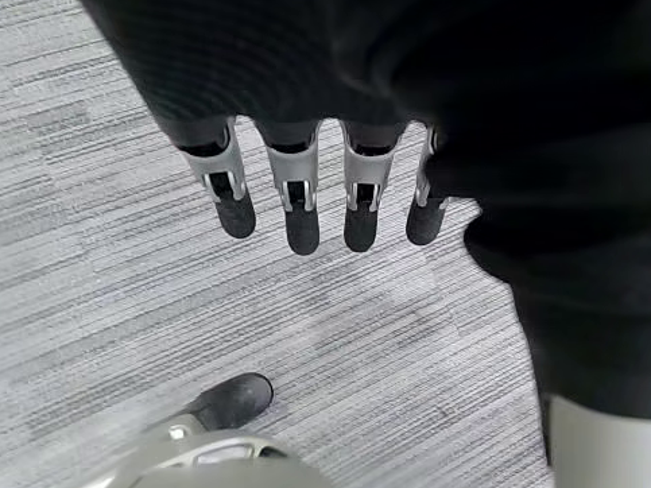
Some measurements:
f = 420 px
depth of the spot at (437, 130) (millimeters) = 83
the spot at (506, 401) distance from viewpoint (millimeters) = 598
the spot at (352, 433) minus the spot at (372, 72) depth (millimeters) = 462
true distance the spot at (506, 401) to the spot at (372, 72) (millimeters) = 633
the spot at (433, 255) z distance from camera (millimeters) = 637
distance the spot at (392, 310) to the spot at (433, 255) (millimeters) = 108
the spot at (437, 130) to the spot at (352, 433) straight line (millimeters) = 539
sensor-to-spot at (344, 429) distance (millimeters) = 544
